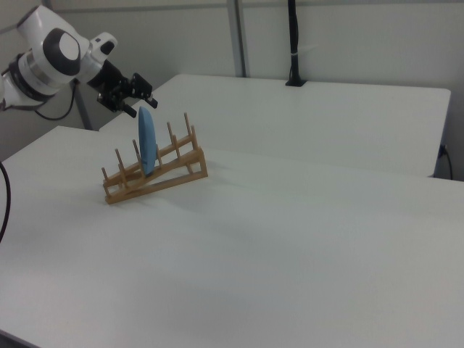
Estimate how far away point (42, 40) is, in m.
0.88
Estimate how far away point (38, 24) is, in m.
0.90
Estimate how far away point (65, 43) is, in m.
0.90
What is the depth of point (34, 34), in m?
0.89
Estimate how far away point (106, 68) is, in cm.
103.2
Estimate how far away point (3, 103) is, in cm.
85.4
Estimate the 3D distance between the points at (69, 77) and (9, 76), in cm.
12.3
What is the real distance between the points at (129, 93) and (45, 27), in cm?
24.7
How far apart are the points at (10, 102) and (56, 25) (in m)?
0.20
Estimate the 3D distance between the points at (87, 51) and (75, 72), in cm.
9.5
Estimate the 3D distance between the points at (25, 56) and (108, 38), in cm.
19.2
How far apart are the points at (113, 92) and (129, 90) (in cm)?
4.2
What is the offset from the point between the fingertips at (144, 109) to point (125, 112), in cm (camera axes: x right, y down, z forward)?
-4.9, 0.6, -0.3
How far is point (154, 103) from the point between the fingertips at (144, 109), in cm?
5.0
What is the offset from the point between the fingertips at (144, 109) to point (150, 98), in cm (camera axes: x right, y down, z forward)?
2.4, -2.0, -4.9
